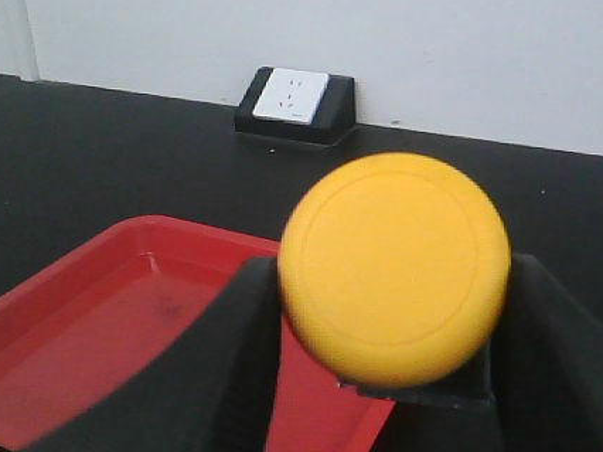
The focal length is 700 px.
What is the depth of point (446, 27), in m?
0.90
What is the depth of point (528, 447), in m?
0.10
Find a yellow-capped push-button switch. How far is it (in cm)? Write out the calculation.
Pixel: (394, 252)
Edge pixels: (376, 385), (409, 155)
Size in pixels = √((409 - 376)² + (385 - 155)²) = 232 px
Actual size ≈ 3.9 cm
Depth = focal length × actual size / size in pixels = 700 × 3.9 / 232 = 11.8 cm
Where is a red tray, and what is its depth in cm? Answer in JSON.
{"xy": [26, 363], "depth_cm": 53.2}
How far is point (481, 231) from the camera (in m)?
0.11
